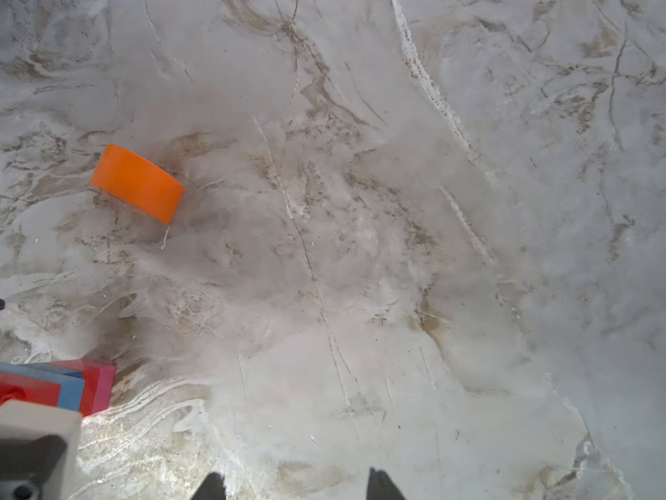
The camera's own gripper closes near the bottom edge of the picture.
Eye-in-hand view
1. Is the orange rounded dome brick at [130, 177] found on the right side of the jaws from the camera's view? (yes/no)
No
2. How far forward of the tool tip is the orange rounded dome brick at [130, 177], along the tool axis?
7.6 in
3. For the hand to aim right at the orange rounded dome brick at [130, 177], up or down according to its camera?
Up
